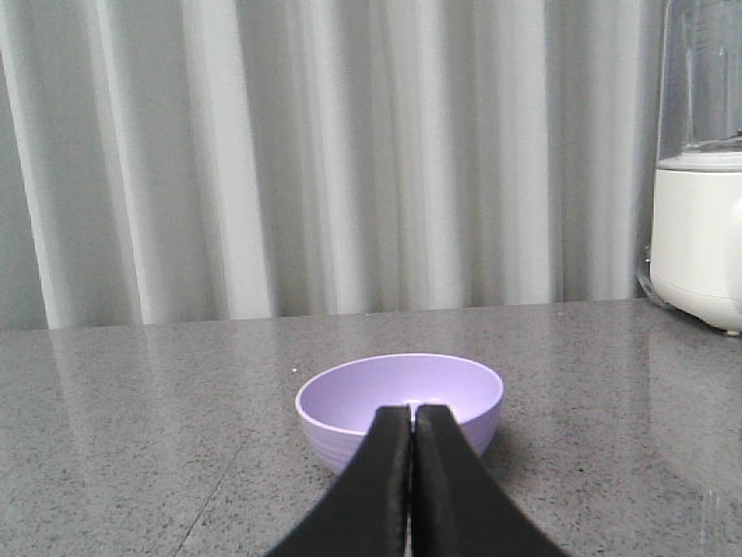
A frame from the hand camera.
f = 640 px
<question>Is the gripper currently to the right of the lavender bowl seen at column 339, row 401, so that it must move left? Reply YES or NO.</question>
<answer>YES.</answer>
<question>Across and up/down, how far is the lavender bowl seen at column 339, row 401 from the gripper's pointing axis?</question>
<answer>5.2 cm left, then 16.5 cm down.</answer>
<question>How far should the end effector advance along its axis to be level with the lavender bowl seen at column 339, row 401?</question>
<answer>29.5 cm.</answer>
